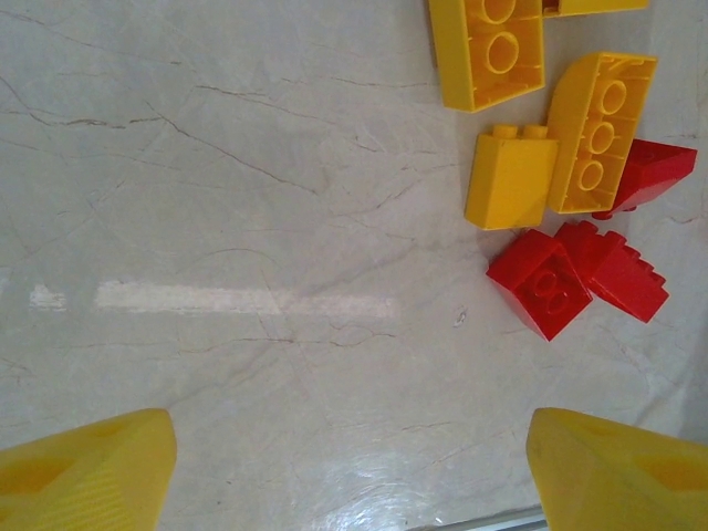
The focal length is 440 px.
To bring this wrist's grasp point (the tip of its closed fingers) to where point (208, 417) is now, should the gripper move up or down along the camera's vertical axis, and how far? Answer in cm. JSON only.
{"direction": "down", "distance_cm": 3.3}

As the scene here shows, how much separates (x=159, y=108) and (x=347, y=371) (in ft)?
0.46

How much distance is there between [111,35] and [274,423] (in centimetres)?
16.9

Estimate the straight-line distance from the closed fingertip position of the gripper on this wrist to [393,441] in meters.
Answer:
0.17

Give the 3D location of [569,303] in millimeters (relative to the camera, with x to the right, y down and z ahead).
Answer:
(110, 18, 215)

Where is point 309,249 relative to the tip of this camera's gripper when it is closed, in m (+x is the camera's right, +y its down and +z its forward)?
(-0.017, -0.042, 0.085)

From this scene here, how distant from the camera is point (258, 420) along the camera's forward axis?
0.20 meters

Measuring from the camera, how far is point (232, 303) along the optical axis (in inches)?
6.93

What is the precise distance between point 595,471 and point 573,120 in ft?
0.49

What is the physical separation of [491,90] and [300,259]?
96 mm

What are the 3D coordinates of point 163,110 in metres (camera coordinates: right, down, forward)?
(-0.060, -0.051, 0.140)

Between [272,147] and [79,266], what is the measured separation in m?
0.08

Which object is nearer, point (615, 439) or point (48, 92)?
point (615, 439)

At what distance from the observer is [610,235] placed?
203 millimetres

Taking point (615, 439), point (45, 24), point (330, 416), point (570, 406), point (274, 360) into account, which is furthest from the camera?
point (570, 406)

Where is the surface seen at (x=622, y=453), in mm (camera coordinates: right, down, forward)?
(44, 30, 69)

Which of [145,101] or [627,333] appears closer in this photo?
[145,101]

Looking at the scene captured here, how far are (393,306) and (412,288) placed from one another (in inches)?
0.49

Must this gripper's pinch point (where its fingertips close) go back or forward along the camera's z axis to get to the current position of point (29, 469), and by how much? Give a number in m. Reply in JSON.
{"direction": "back", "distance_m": 0.023}

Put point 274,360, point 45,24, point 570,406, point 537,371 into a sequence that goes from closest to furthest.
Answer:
point 45,24
point 274,360
point 537,371
point 570,406

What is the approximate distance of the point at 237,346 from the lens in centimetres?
18.5

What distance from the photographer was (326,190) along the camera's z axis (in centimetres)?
17.0

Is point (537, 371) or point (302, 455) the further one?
point (537, 371)

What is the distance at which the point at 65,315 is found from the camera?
15.5cm

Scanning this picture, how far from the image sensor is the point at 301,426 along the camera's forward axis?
8.53 inches

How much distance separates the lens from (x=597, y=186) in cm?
19.3

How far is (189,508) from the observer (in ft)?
0.70
